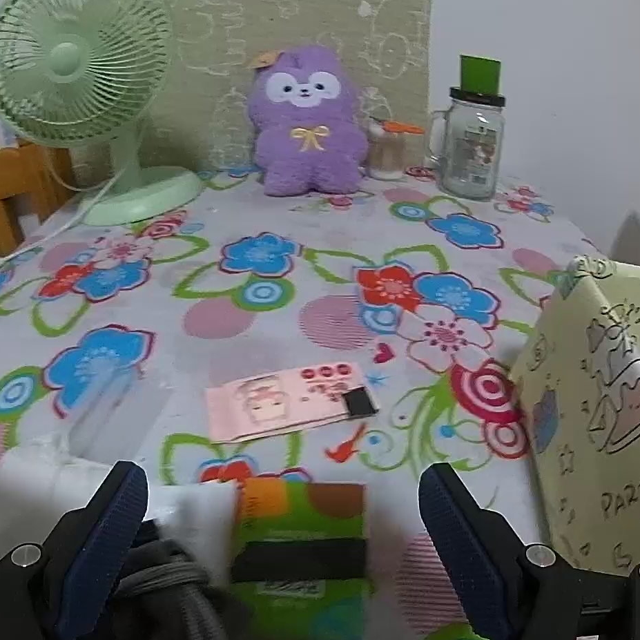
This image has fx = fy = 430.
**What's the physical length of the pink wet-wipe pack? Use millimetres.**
90

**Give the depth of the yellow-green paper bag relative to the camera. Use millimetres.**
122

